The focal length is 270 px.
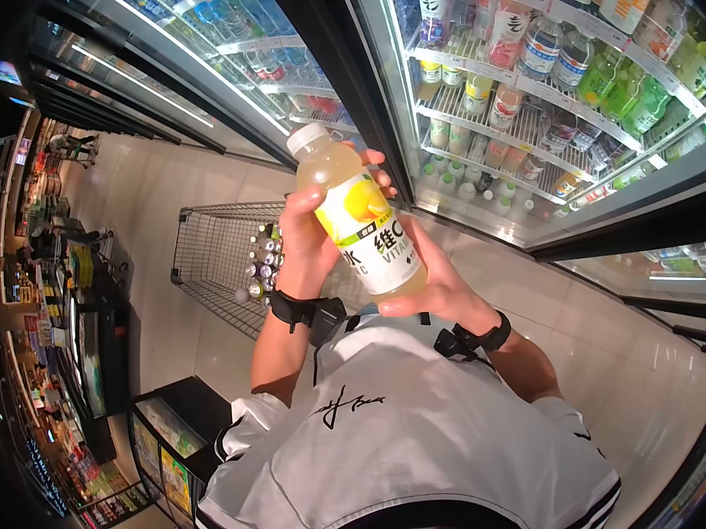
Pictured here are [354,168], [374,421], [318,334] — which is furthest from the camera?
[318,334]

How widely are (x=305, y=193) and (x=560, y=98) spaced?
552 millimetres

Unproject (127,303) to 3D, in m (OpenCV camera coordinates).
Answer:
(-2.559, 0.464, 2.244)

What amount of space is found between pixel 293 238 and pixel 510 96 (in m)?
0.612

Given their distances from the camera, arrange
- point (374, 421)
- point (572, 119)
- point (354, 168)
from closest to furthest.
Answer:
point (374, 421) < point (354, 168) < point (572, 119)

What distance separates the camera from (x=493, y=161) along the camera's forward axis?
2.638ft

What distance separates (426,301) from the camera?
24.6cm

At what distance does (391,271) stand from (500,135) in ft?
2.054

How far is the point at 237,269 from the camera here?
4.268 feet

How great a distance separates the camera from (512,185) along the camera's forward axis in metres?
0.944

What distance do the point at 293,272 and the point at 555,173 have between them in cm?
99.8

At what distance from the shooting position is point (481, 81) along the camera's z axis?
494 mm

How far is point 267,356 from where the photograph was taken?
35.1 centimetres

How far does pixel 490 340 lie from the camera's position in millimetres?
286

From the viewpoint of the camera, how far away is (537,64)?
32.4cm

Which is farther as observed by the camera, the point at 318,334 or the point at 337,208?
the point at 318,334

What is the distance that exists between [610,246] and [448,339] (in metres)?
0.675

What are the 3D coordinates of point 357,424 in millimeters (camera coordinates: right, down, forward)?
(2, 146, 215)

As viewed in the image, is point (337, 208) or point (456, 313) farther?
point (456, 313)

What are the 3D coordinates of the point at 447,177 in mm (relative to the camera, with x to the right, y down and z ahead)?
(389, -358, 1027)

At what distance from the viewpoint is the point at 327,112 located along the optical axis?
3.428 ft

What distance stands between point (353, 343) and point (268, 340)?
149mm
